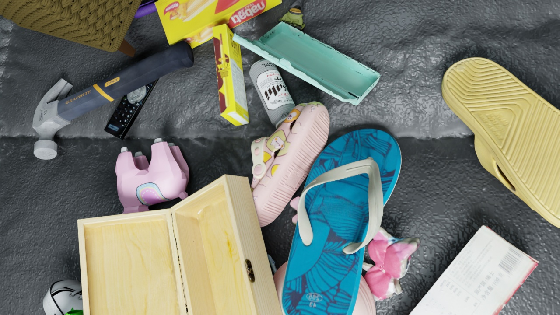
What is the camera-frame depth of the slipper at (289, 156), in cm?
57.4
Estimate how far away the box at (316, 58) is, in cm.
58.0
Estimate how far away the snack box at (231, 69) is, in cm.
63.1
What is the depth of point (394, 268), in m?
0.50
